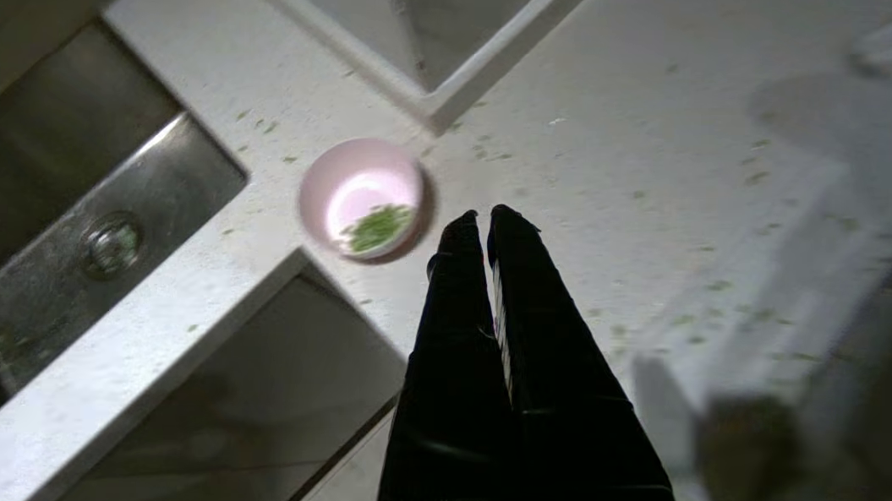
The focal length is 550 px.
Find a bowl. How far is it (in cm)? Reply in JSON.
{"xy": [358, 200], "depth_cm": 54.3}
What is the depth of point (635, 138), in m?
0.517
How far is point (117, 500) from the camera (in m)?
0.644
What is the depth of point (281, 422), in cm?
84.2
